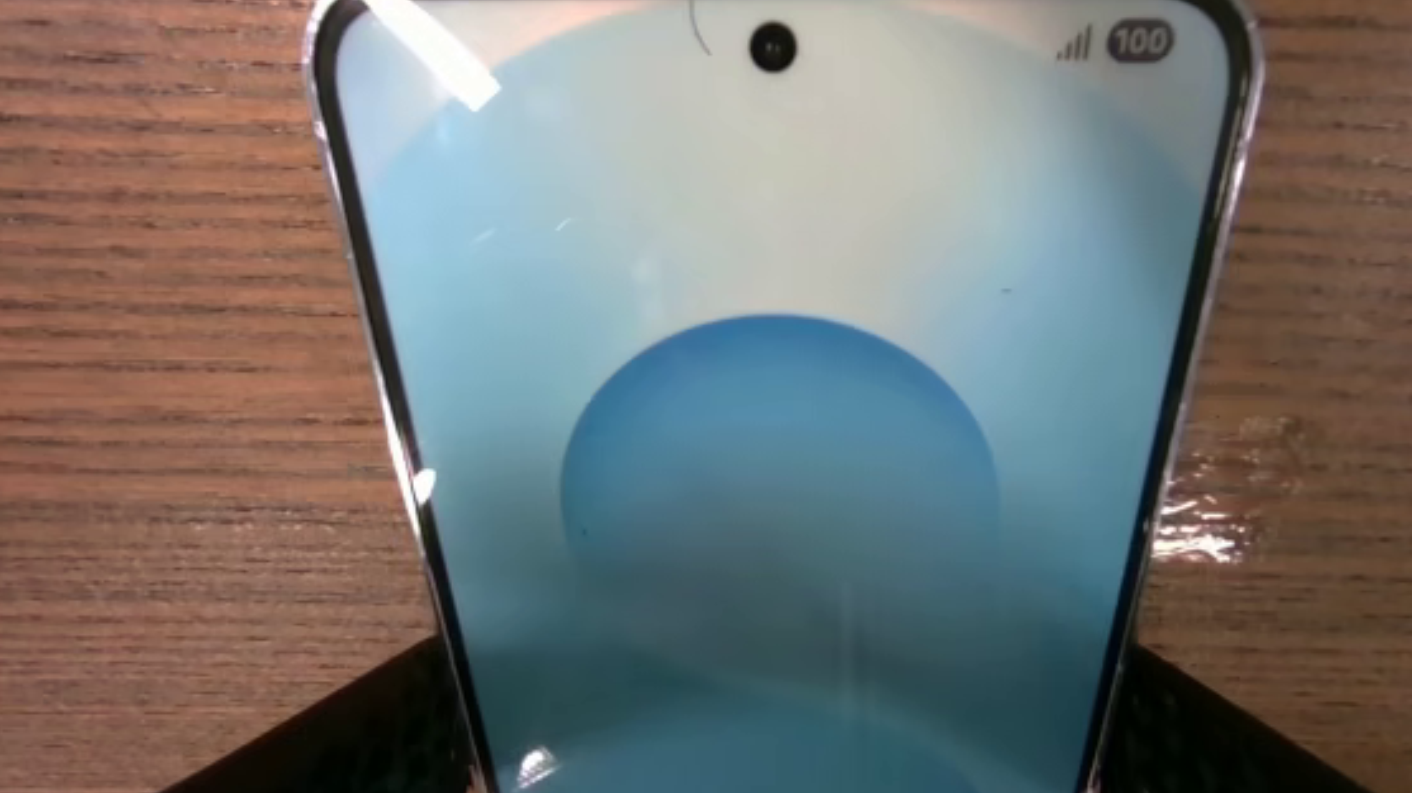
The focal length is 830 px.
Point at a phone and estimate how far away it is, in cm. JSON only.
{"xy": [784, 214], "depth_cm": 6.7}
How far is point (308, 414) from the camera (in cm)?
8.2
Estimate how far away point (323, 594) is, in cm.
9.2
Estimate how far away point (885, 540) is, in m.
0.080
